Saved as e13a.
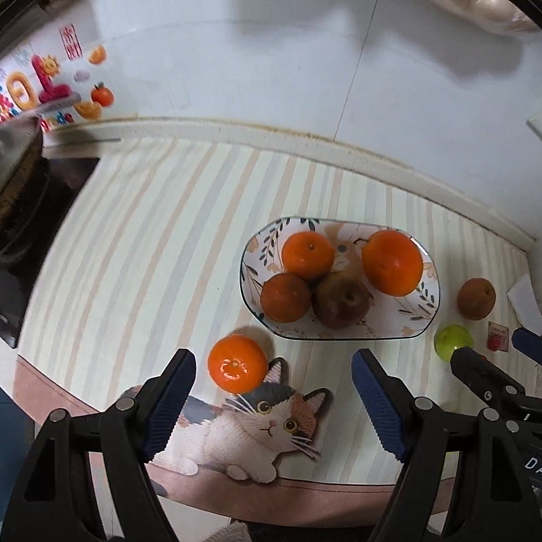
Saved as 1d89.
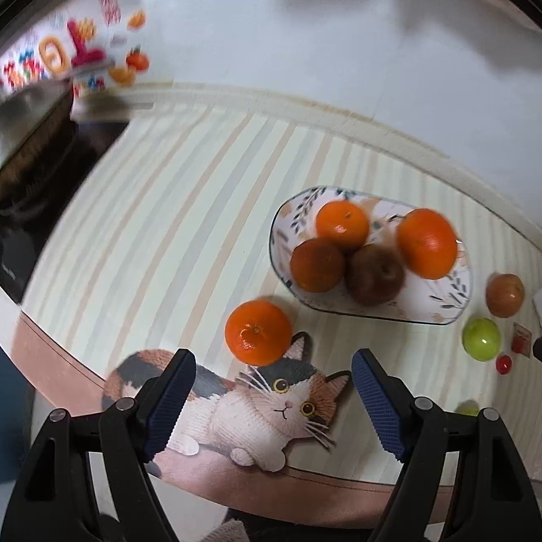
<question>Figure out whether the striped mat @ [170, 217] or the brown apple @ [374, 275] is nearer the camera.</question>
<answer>brown apple</answer>
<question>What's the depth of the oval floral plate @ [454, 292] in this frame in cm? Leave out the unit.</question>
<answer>28.0</answer>
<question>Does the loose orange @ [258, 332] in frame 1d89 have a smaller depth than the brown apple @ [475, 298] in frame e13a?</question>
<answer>yes</answer>
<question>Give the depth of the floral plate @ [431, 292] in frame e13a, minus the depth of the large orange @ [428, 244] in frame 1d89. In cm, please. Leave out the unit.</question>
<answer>7.6</answer>
